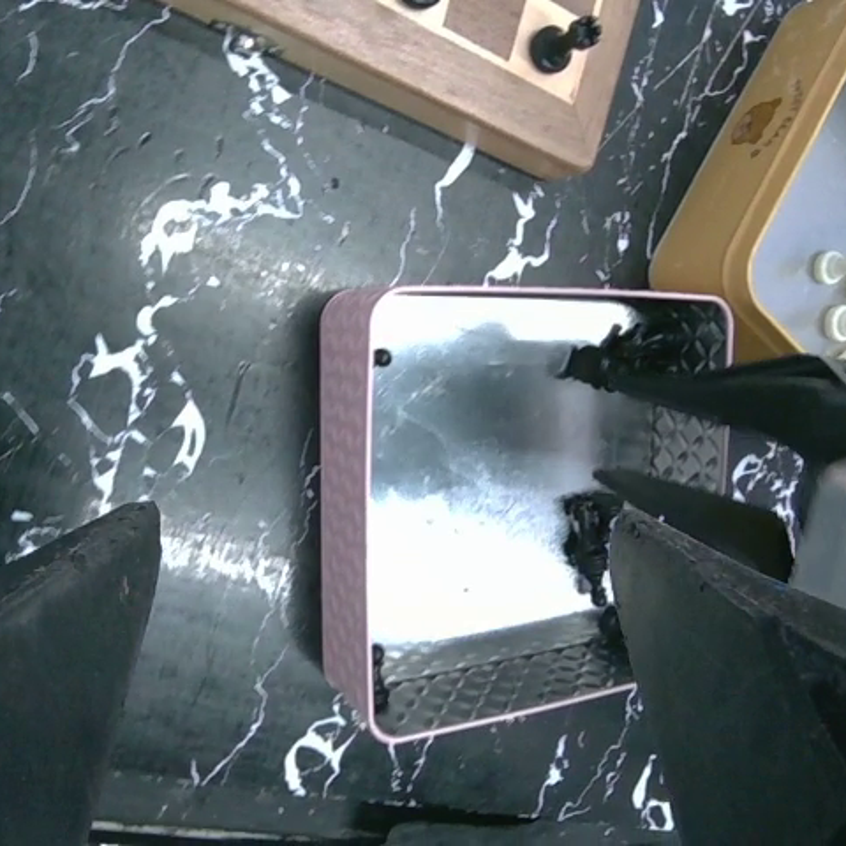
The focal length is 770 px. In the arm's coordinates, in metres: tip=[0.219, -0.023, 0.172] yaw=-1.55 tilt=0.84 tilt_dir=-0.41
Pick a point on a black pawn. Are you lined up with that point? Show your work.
Black pawn: pixel (554, 43)
Going straight down, the gripper lands at: (209, 425)
Offset right in the image ≈ 0.127 m
Offset up in the image ≈ 0.146 m
Image right, in the arm's axes = (cos(yaw), sin(yaw)) = (cos(-1.55), sin(-1.55)) = (0.021, -1.000)
Image up, in the arm's axes = (-sin(yaw), cos(yaw)) = (1.000, 0.021)
Move = offset right · image right + offset up · image up = 0.127 · (0.021, -1.000) + 0.146 · (1.000, 0.021) = (0.149, -0.124) m
Target = tip + move = (0.219, -0.023) + (0.149, -0.124) = (0.368, -0.147) m
Distance to move = √(0.149² + (-0.124)²) = 0.194 m
Lined up (within 0.02 m)? 0.194 ≥ 0.02, so no
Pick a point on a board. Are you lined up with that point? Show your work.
Board: pixel (436, 60)
Going straight down, the gripper lands at: (209, 425)
Offset right in the image ≈ 0.081 m
Offset up in the image ≈ 0.136 m
Image right, in the arm's axes = (cos(yaw), sin(yaw)) = (cos(-1.55), sin(-1.55)) = (0.021, -1.000)
Image up, in the arm's axes = (-sin(yaw), cos(yaw)) = (1.000, 0.021)
Move = offset right · image right + offset up · image up = 0.081 · (0.021, -1.000) + 0.136 · (1.000, 0.021) = (0.138, -0.078) m
Target = tip + move = (0.219, -0.023) + (0.138, -0.078) = (0.357, -0.101) m
Distance to move = √(0.138² + (-0.078)²) = 0.159 m
Lined up (within 0.02 m)? 0.159 ≥ 0.02, so no
